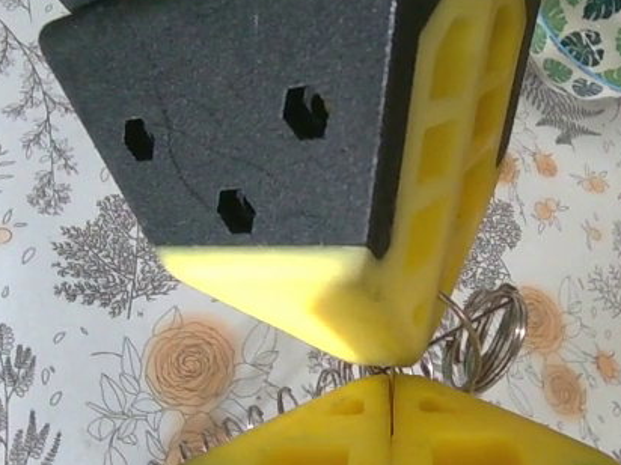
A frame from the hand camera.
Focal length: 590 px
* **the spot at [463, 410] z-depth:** 3.0 inches.
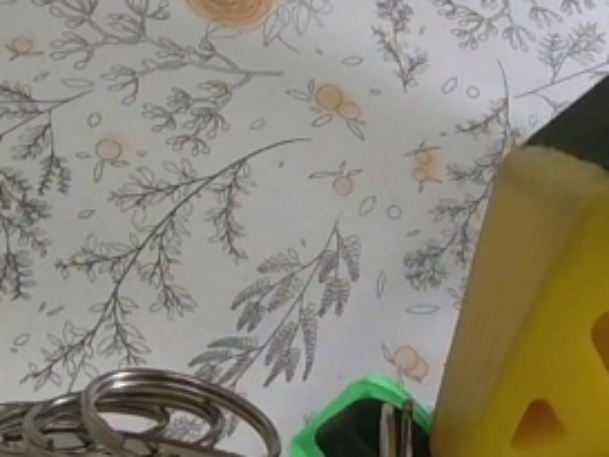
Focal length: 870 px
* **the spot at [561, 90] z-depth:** 15.8 inches.
